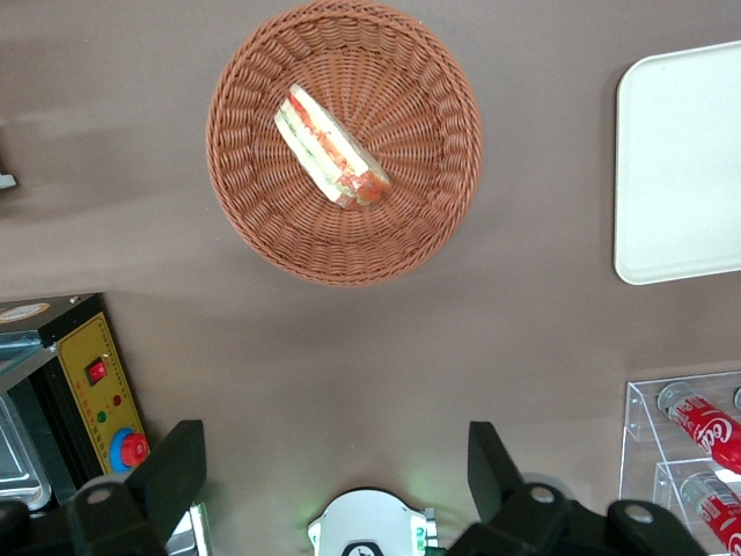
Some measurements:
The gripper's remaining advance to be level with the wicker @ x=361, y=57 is 36.2 centimeters.
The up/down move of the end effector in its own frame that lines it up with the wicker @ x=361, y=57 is 24.0 centimeters up.
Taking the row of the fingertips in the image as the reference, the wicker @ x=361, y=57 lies above it.
